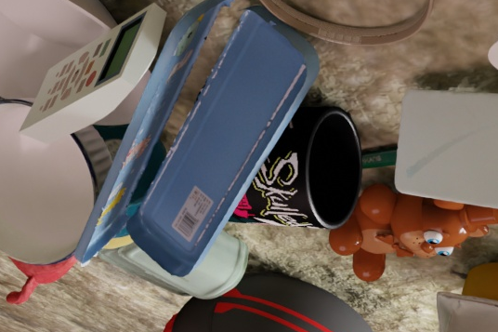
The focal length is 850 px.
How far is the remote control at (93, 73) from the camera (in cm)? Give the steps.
Edges: (20, 129), (159, 42)
Physical span parallel to the image plane ≈ 9.7 cm
Span in the image = sqrt((159 - 20)^2 + (129 - 42)^2) = 164 px
Depth = focal length * physical span / span in the image = 850 * 9.7 / 164 = 50.3 cm
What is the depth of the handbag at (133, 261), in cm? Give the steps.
Edges: (103, 260), (244, 243)
Physical span parallel to the image plane ≈ 14.1 cm
Span in the image = sqrt((244 - 103)^2 + (260 - 243)^2) = 142 px
Depth = focal length * physical span / span in the image = 850 * 14.1 / 142 = 84.4 cm
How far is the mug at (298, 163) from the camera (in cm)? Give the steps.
Edges: (237, 204), (355, 203)
Physical span parallel to the image plane ≈ 8.1 cm
Span in the image = sqrt((355 - 237)^2 + (204 - 203)^2) = 118 px
Depth = focal length * physical span / span in the image = 850 * 8.1 / 118 = 58.3 cm
